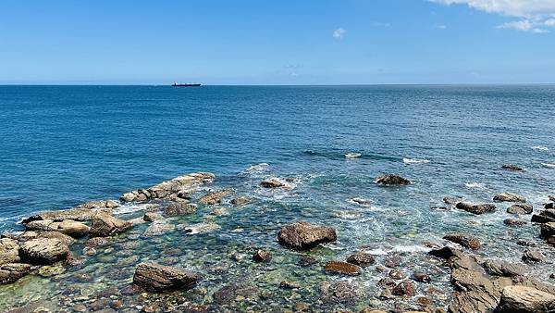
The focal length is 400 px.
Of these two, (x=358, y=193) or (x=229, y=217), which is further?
(x=358, y=193)

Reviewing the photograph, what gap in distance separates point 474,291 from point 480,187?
92.9 ft

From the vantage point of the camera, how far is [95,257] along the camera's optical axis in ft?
101

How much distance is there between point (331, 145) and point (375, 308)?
184 ft

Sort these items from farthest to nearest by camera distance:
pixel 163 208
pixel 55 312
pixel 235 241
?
pixel 163 208
pixel 235 241
pixel 55 312

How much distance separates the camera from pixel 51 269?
94.7ft

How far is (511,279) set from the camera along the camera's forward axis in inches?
1041

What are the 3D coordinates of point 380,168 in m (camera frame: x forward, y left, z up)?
(60.66, -15.46, -1.73)

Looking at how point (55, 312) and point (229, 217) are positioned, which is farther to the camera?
point (229, 217)

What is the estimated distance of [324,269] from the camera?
28.5 m

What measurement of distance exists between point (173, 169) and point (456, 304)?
46133 millimetres

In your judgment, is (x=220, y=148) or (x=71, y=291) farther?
(x=220, y=148)

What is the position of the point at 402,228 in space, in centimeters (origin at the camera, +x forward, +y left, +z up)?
(3631, -1125, -643)

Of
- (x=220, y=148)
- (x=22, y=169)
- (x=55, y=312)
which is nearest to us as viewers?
(x=55, y=312)

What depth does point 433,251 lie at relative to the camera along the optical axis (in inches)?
1208

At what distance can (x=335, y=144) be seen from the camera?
79.4 metres

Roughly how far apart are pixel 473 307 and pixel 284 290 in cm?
1103

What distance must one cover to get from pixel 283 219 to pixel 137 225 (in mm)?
13586

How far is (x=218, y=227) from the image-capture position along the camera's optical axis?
36.8 metres

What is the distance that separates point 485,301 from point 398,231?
12.2 meters

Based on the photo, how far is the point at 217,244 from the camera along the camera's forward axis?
3316 cm

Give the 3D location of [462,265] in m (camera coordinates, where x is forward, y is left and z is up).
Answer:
(28.11, -12.82, -7.55)

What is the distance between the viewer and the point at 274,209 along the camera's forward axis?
4150 centimetres
